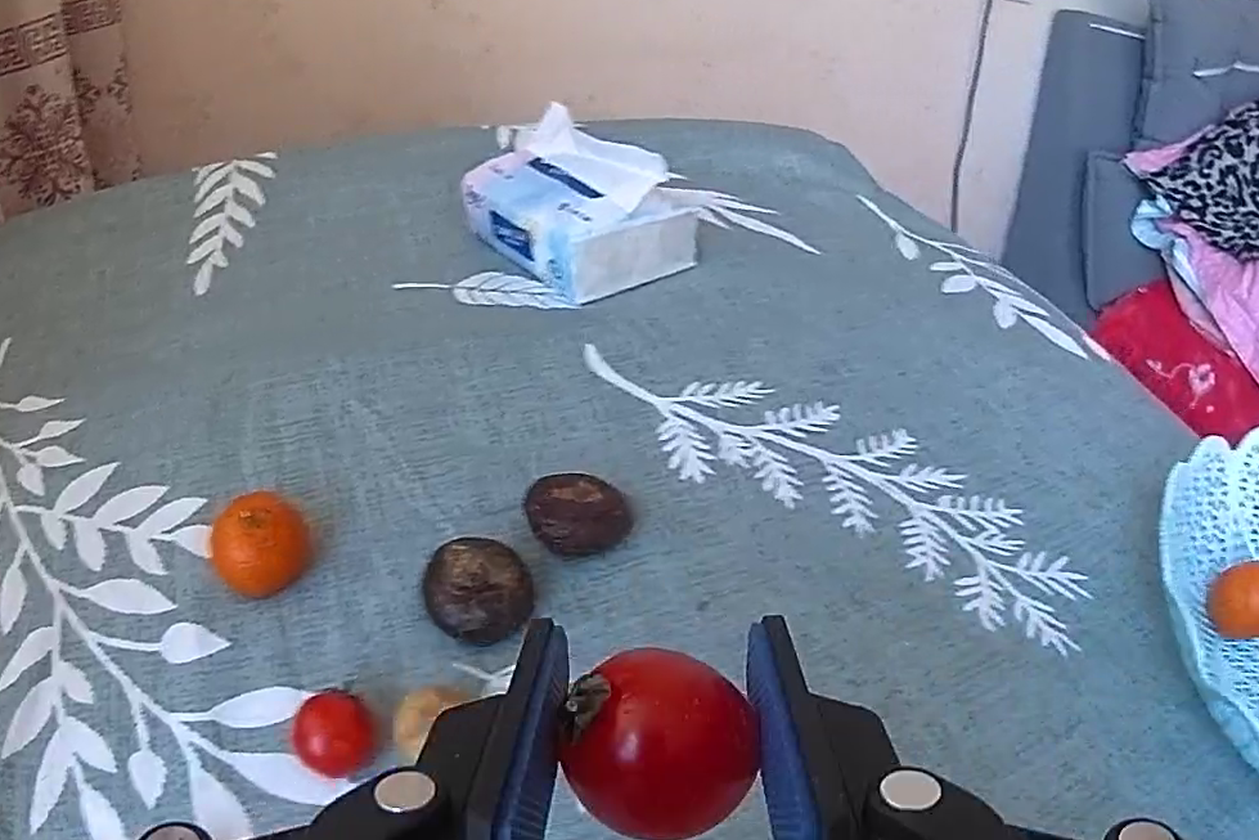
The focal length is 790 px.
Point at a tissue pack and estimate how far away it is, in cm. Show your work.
Pixel: (533, 207)
Edge pixels: (547, 284), (596, 187)
Size in the image = sqrt((596 - 547)**2 + (284 - 187)**2) = 109 px
Actual size ~ 6.4 cm
Depth = focal length * actual size / size in the image = 790 * 6.4 / 109 = 46.4 cm
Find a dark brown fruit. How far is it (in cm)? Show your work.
Pixel: (475, 585)
Edge pixels: (422, 591), (534, 591)
Size in the image = 534 - 422 = 112 px
Actual size ~ 3.9 cm
Depth = focal length * actual size / size in the image = 790 * 3.9 / 112 = 27.5 cm
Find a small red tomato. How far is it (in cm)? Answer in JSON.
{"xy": [661, 736], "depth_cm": 10.1}
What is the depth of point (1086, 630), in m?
0.286
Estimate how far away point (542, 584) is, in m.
0.293
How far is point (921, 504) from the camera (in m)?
0.340
